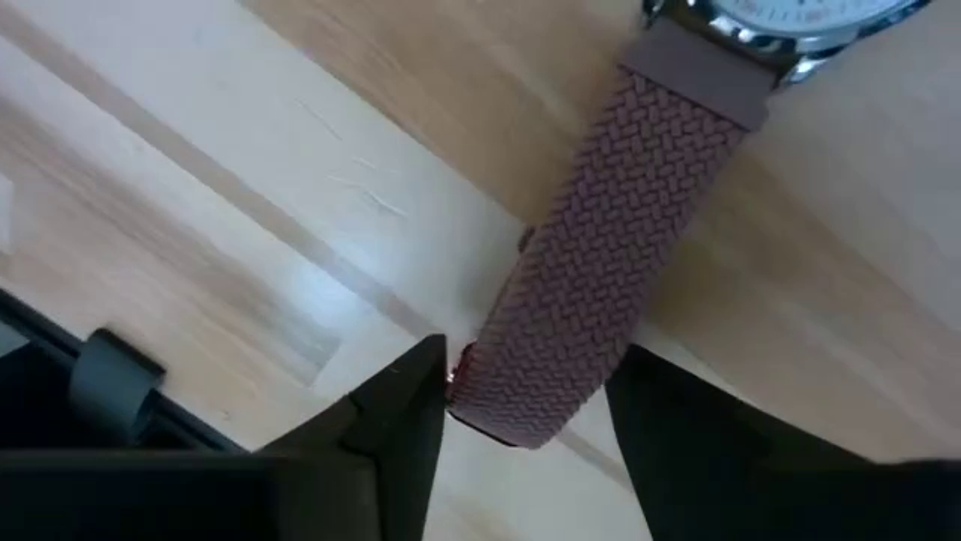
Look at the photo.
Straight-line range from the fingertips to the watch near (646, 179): 0.056 m.
